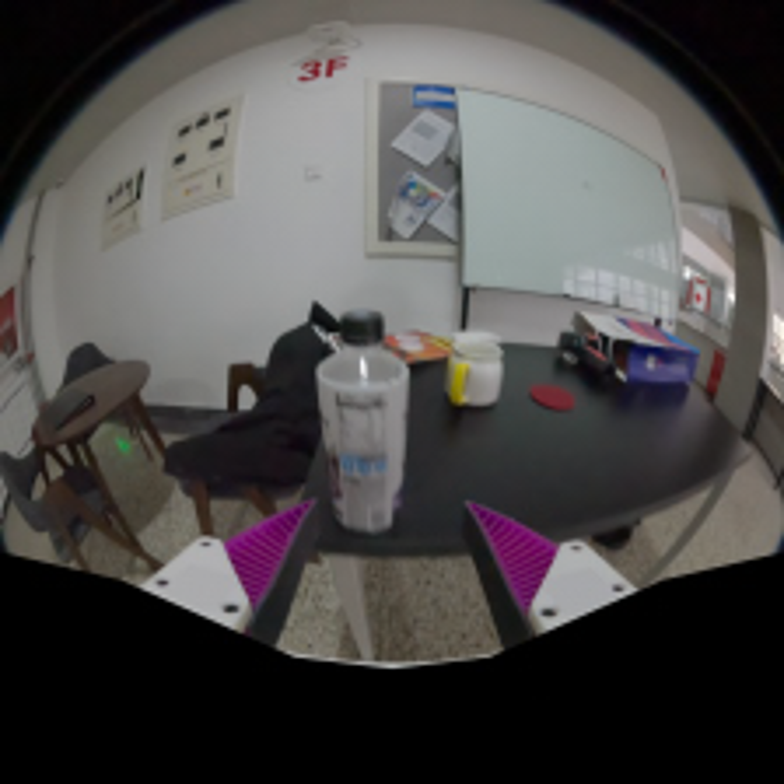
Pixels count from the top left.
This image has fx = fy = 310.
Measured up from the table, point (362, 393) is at 14.5 cm.
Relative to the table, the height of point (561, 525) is 0.0 cm.
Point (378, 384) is 14.9 cm above the table.
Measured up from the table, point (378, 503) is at 4.3 cm.
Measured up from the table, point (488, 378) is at 5.1 cm.
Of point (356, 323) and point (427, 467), point (356, 323) is higher.
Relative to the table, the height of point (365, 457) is 9.4 cm.
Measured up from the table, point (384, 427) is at 11.8 cm.
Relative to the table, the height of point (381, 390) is 14.6 cm.
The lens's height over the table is 23.5 cm.
